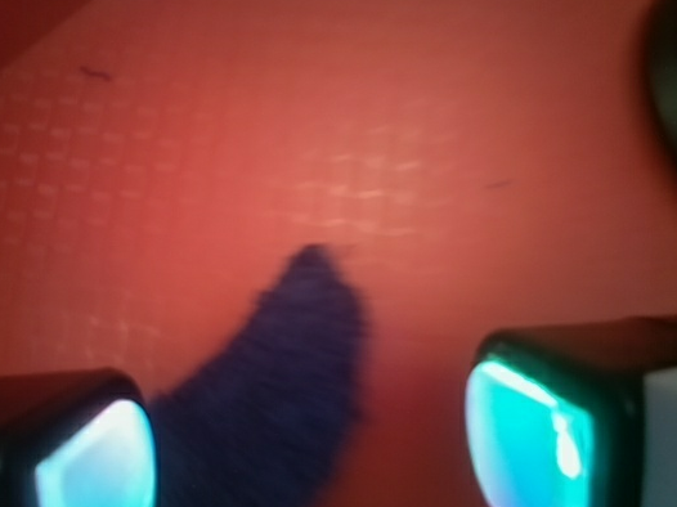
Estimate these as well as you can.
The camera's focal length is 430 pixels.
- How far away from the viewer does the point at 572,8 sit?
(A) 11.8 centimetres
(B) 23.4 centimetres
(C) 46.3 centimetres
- A
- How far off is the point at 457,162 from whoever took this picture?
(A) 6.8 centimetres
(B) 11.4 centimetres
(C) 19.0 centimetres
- B
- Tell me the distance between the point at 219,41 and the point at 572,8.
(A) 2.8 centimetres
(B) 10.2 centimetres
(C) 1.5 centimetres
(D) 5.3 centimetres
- B
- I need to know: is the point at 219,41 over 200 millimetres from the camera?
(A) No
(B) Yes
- A
